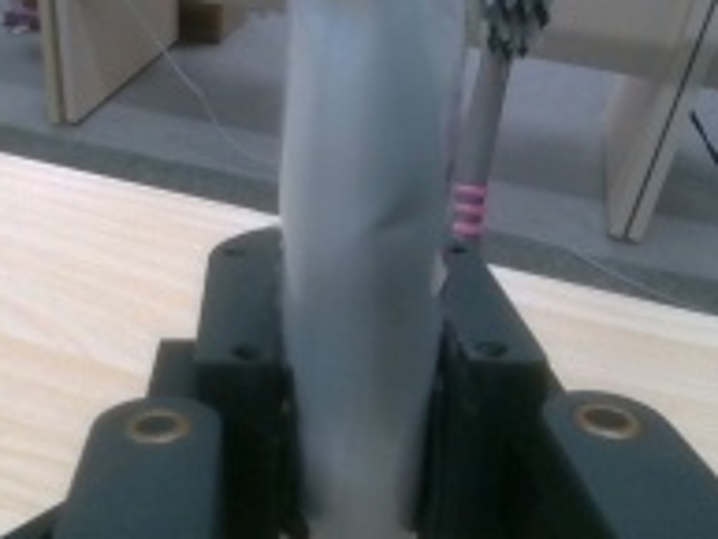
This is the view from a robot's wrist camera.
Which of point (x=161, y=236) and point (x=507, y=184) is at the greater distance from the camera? Farther: point (x=507, y=184)
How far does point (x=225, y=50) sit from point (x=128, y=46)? ~0.4 meters
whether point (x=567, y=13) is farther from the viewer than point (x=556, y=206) No
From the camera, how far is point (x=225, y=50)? Approximately 2.1 meters.
